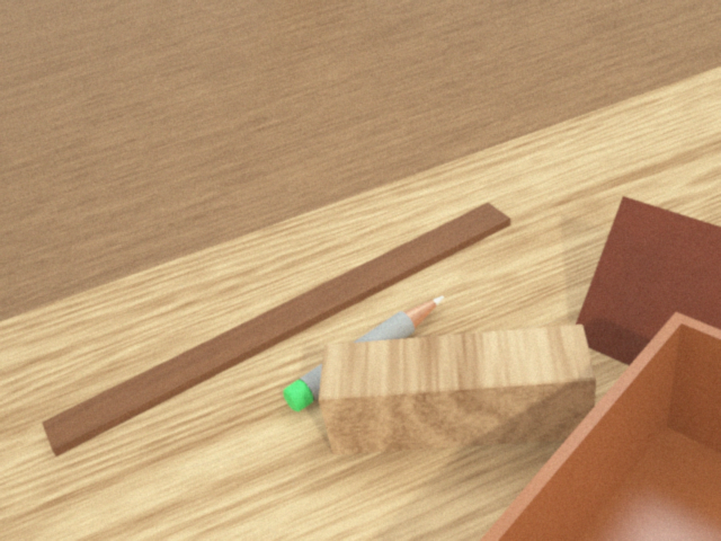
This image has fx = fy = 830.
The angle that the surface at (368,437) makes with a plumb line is 0°.
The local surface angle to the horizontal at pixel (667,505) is 0°.
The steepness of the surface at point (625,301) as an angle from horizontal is 51°.
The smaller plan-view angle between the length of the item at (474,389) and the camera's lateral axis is 2°.
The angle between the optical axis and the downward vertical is 51°.
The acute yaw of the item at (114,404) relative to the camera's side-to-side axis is 31°.
